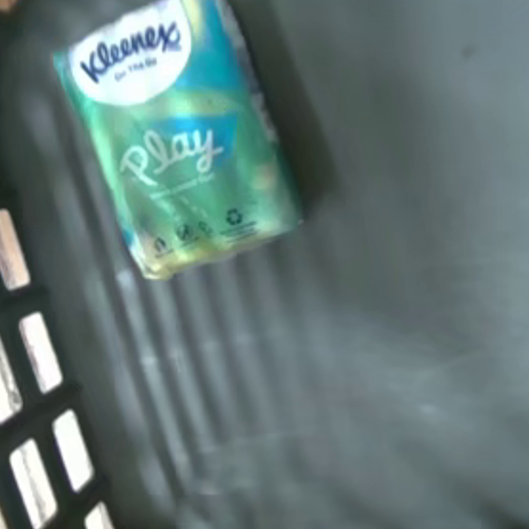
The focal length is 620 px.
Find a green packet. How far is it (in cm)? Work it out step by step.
Location: (157, 79)
Edge pixels: (133, 11), (229, 254)
Span in pixels = √((229 - 133)² + (254 - 11)²) = 261 px
True span ≈ 7.3 cm
Depth = focal length · true span / span in pixels = 620 · 7.3 / 261 = 17.3 cm
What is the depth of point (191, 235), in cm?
18.3
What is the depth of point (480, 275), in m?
0.196
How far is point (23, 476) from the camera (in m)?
0.184
